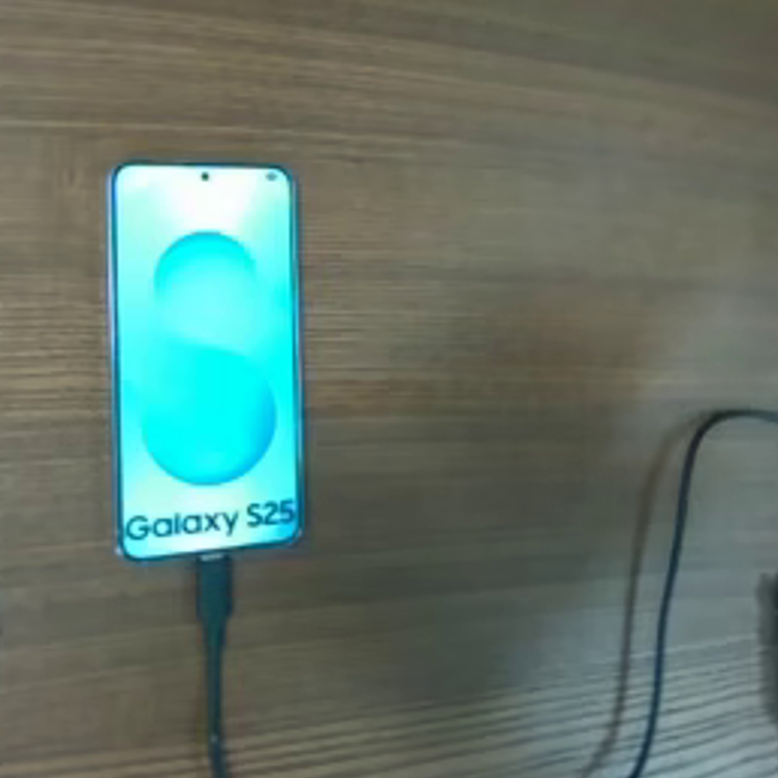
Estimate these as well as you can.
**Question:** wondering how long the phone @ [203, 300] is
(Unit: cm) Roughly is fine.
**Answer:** 14

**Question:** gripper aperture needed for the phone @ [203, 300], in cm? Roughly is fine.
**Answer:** 7

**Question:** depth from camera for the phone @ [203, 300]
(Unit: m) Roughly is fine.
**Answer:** 0.37

